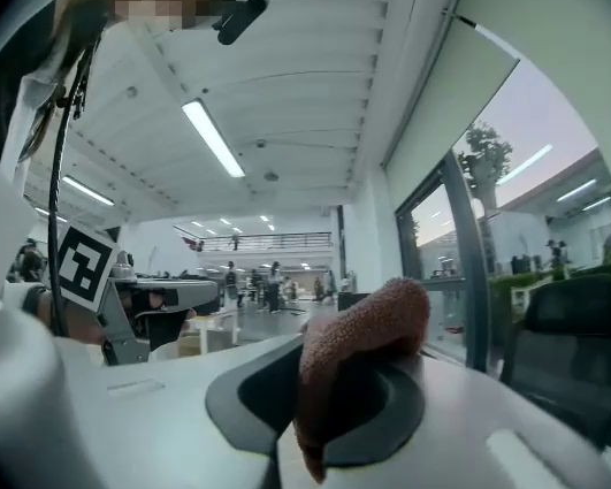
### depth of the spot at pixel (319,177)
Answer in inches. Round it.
I'd say 113 inches.

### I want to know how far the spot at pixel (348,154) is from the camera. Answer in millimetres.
I'd estimate 2316 millimetres.

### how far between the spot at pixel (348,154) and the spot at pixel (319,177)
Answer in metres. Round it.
Around 0.69 metres.

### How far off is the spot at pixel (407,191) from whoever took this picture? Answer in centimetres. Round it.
The depth is 151 centimetres.

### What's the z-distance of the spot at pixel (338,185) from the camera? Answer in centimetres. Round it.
Depth: 311 centimetres.

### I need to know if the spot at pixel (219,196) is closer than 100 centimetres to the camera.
No.

